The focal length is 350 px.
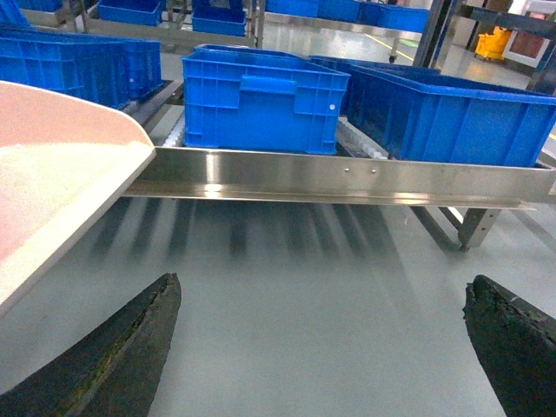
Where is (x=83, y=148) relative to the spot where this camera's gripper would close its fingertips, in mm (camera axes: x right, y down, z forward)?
(-174, -79, 186)

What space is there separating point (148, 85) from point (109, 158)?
0.978m

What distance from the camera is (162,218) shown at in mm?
1107

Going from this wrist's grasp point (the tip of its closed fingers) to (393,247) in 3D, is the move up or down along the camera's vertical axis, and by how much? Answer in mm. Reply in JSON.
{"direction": "down", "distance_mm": 77}

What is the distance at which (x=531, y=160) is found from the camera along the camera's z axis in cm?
78.6

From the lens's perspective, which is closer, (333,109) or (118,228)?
(333,109)

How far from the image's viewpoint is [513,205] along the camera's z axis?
0.775 meters

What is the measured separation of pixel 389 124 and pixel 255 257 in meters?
0.501

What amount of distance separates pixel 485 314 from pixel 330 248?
39.02 inches

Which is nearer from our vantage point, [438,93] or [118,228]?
[438,93]

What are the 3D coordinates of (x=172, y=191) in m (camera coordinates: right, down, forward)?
(-0.197, -0.044, 0.616)

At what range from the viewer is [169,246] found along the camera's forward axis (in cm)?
98.7

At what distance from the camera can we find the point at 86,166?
0.889 ft

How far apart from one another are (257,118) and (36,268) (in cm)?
49.6

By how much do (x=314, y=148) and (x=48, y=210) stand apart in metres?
0.518

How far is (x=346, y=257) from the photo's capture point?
1.049 m

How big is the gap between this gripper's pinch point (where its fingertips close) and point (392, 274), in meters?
0.968

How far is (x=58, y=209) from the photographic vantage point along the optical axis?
22.1 cm

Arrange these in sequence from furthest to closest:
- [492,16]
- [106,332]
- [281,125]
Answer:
1. [492,16]
2. [281,125]
3. [106,332]

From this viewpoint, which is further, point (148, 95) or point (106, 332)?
point (148, 95)

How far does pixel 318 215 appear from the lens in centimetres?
118.8

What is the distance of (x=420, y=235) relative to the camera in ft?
3.886

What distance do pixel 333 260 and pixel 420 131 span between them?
17.65 inches

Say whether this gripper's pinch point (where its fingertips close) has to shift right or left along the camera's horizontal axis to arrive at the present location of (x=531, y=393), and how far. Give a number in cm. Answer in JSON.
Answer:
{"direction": "right", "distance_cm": 4.5}

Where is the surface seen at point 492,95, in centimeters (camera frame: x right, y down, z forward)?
(40.0, -23.3, 66.3)

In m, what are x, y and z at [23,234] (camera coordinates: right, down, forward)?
(-0.164, 0.011, 0.218)

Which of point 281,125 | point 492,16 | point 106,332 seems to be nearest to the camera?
point 106,332
